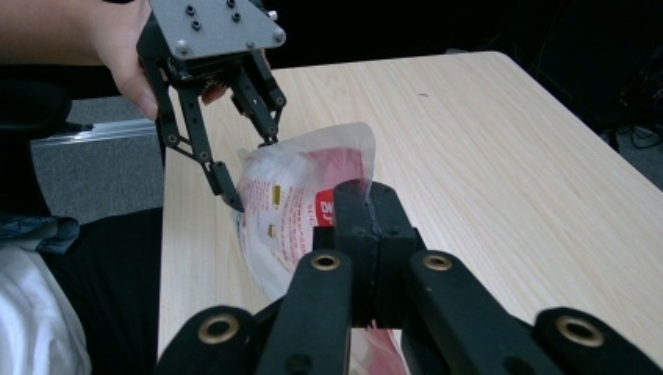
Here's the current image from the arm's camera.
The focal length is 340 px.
[INFO] the spot at pixel (93, 158) distance from viewpoint (centimetres): 120.6
[INFO] camera-nearest of the spot at pixel (182, 260) and the spot at pixel (426, 261): spot at pixel (426, 261)
[INFO] farther from viewpoint the spot at pixel (85, 22) vs the spot at pixel (479, 228): spot at pixel (479, 228)
[INFO] camera-to-spot at pixel (457, 139) distance (centimetres): 46.8
